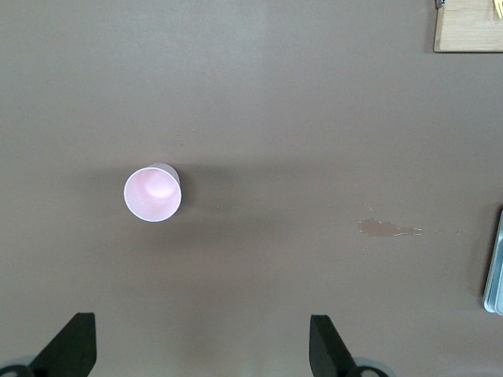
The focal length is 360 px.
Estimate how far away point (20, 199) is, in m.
0.567
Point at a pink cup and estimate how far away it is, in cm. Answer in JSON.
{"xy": [153, 188], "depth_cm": 56.4}
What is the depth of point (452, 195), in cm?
59.2
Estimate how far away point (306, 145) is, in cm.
56.2
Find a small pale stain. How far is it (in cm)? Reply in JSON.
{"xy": [371, 227], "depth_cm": 60.3}
